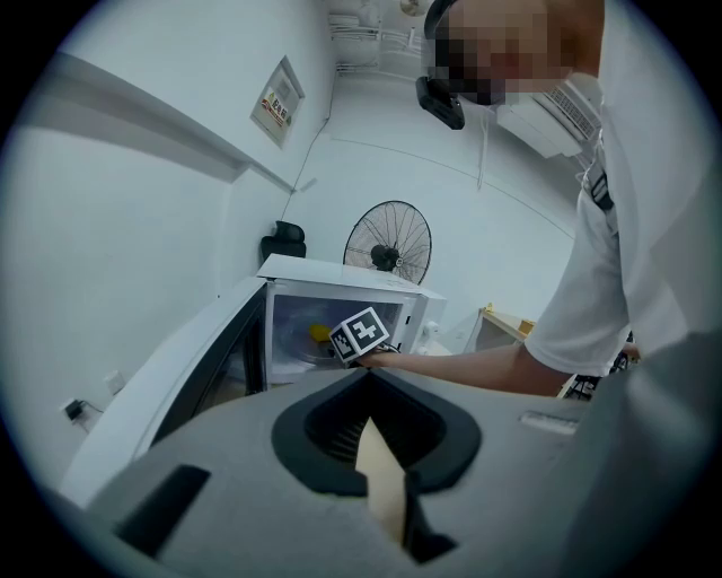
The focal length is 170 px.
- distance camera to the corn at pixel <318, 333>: 0.443 metres
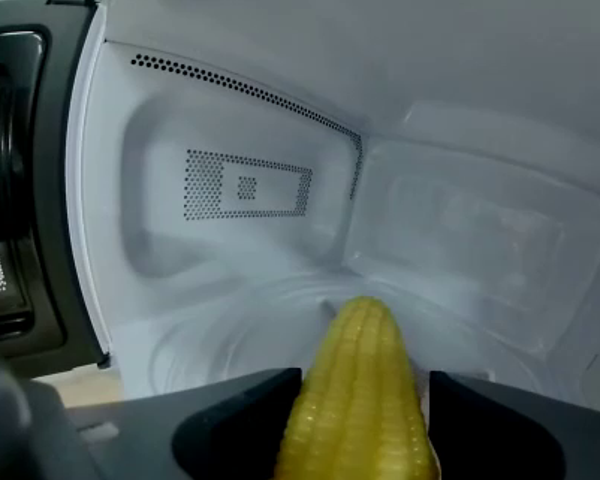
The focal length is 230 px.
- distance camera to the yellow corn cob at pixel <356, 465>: 0.046 metres
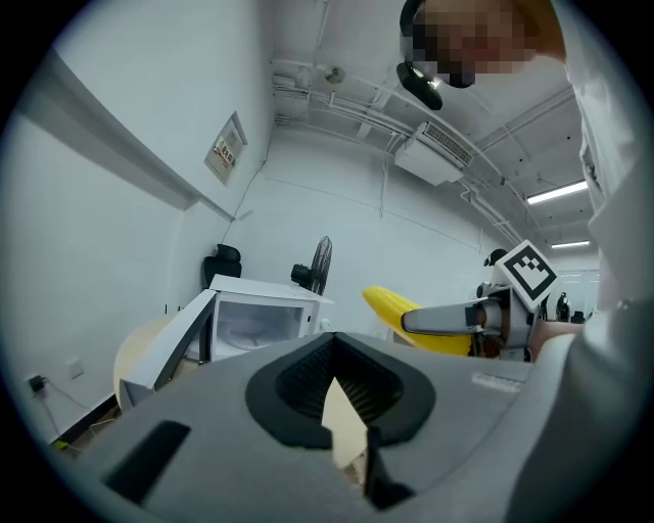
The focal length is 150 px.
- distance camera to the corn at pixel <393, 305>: 0.182 metres
